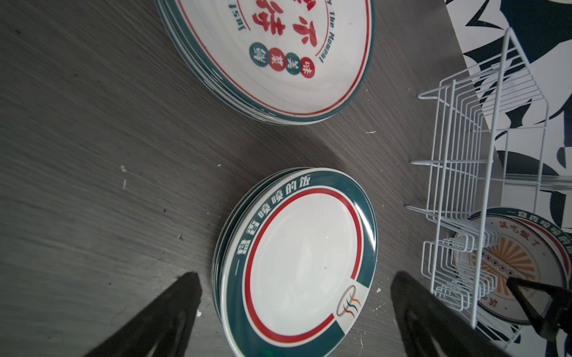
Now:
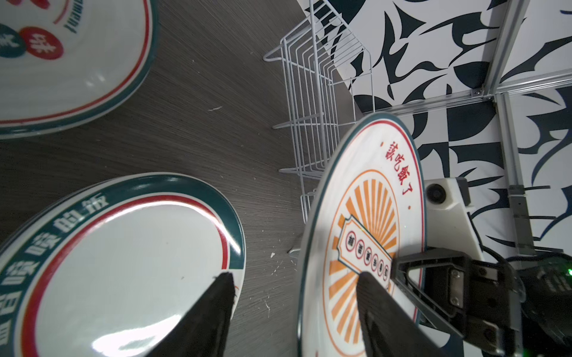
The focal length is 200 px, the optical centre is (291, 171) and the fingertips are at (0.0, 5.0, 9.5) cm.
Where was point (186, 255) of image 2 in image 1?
[331, 249]
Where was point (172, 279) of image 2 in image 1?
[319, 264]
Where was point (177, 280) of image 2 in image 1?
[322, 268]
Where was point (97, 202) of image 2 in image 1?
[306, 180]
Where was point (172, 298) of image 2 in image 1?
[315, 281]
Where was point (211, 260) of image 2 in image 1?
[346, 263]
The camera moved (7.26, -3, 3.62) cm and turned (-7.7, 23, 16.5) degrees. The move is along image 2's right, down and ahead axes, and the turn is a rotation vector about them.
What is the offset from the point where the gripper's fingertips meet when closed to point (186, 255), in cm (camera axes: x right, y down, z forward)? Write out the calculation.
Match in image 1: (331, 249)
Lens distortion: small
Without the rotation = (331, 249) rotated by (7.7, -23, -16.5) degrees = (266, 216)
Disparity in x = 266 - 186 = 80 px
Pixels from centre = 266 - 291 = -25 px
Depth = (focal length * move right - pixels from centre * move ahead) / disparity = (200 * 7.26 - (-25) * 3.62) / 80 = (1452 - (-90.5)) / 80 = 1542.5 / 80 = 19.3 cm
Right of the camera ≈ -10.2 cm
Down from the camera ≈ 7.6 cm
Offset = (right, down, depth) - fingertips = (-10.2, 7.6, 19.3) - (0.0, 5.0, 9.5) = (-10.2, 2.6, 9.8) cm
Would closing now pinch that exact spot? no
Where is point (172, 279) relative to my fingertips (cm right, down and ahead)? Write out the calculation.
Match in image 1: (319, 264)
Lens distortion: small
Without the rotation = (319, 264) rotated by (7.7, -23, -16.5) degrees = (260, 233)
Disparity in x = 260 - 172 = 88 px
Pixels from centre = 260 - 291 = -31 px
Depth = (focal length * move right - pixels from centre * move ahead) / disparity = (200 * 7.26 - (-31) * 3.62) / 88 = (1452 - (-112.22)) / 88 = 1564.22 / 88 = 17.8 cm
Right of the camera ≈ -10.6 cm
Down from the camera ≈ 9.0 cm
Offset = (right, down, depth) - fingertips = (-10.6, 9.0, 17.8) - (0.0, 5.0, 9.5) = (-10.6, 4.0, 8.3) cm
Would closing now pinch that exact spot? no
